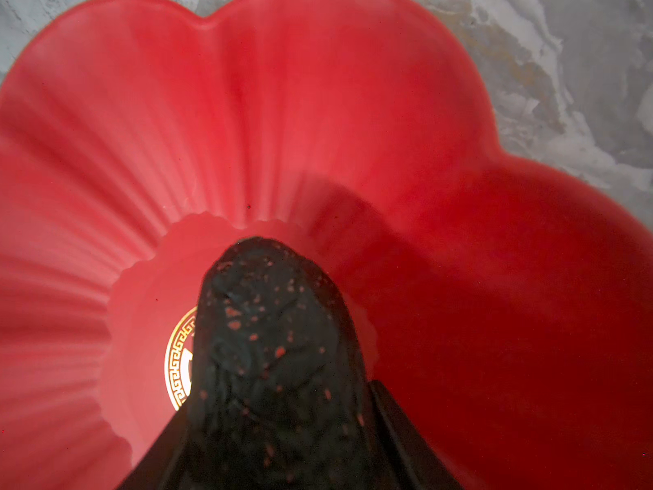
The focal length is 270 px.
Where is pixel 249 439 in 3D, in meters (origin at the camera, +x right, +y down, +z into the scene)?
(-0.017, 0.040, 0.059)

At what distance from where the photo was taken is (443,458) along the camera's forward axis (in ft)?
0.32

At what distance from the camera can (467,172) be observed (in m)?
0.07

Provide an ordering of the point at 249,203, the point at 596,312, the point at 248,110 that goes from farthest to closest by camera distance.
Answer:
the point at 249,203 → the point at 248,110 → the point at 596,312

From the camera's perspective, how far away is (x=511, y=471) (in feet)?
0.28

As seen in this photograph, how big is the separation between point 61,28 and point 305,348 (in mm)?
123

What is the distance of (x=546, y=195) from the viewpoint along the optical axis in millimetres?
70

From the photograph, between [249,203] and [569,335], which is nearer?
[569,335]

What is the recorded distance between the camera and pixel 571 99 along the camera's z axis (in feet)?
0.39

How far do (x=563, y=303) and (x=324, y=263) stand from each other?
72mm

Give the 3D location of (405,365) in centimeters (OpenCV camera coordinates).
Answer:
(2.9, 4.2, 10.9)

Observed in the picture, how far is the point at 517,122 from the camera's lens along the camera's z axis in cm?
12.1

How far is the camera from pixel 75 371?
0.12 meters

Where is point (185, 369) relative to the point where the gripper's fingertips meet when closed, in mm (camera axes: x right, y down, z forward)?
(-50, 6, 26)

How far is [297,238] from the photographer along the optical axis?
4.69 inches

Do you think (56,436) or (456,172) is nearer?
(456,172)

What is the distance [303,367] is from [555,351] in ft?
0.21

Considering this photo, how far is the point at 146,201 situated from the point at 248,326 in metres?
0.09

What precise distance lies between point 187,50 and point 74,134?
56 millimetres

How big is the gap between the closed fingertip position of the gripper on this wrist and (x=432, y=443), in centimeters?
5.3

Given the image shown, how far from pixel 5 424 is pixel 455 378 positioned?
0.18m

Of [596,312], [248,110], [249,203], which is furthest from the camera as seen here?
[249,203]

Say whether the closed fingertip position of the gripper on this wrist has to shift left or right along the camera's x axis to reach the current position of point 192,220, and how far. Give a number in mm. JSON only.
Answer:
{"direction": "left", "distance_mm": 49}

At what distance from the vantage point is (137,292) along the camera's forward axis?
0.12 m

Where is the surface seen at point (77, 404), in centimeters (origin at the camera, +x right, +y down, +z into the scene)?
(-12.0, 7.3, 11.7)

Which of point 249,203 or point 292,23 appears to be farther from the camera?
point 249,203

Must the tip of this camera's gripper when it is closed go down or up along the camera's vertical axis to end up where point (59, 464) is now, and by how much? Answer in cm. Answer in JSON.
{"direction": "down", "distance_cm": 4.5}
